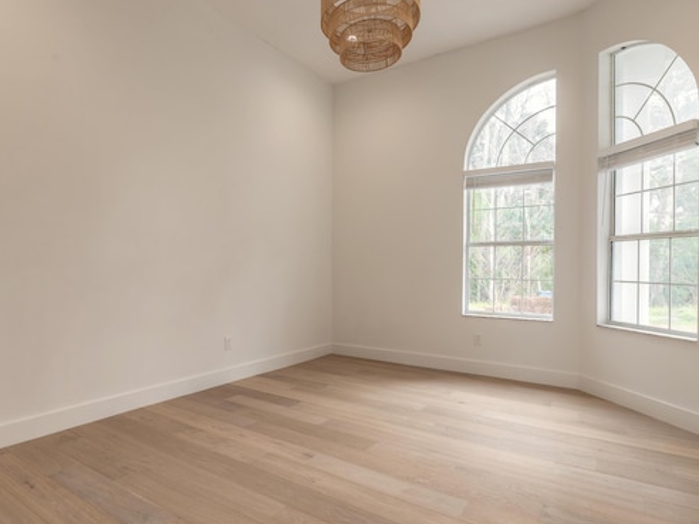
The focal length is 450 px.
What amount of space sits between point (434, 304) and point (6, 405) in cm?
383

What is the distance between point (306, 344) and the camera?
5171 mm

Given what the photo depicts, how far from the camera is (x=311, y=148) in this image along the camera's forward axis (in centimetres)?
526

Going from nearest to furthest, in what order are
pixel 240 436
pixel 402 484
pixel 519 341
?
pixel 402 484, pixel 240 436, pixel 519 341

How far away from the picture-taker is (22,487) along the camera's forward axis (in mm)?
2073

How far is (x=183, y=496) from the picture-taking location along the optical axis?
2078mm

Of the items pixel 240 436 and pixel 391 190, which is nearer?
pixel 240 436

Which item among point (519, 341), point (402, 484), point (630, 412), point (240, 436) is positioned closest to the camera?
point (402, 484)

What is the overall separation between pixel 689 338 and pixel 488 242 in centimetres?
186

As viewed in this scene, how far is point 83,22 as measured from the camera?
295cm

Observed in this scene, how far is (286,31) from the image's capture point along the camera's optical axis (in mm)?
4352

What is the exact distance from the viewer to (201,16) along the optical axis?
12.6ft

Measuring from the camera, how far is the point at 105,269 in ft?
10.1

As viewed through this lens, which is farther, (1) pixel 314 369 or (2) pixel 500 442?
(1) pixel 314 369

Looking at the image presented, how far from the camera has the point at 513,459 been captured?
8.69 ft

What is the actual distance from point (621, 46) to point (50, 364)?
16.2ft

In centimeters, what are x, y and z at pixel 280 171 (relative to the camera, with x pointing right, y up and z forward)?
(-76, 98, 478)

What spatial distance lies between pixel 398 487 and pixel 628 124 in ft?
11.3

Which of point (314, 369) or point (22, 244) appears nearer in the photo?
point (22, 244)

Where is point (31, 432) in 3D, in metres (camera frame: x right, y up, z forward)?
(-2.00, -1.07, 2.64)

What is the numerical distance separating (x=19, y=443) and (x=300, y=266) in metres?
3.09

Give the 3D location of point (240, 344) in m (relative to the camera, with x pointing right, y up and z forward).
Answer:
(-1.06, -0.80, 4.25)

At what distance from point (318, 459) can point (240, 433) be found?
2.08ft
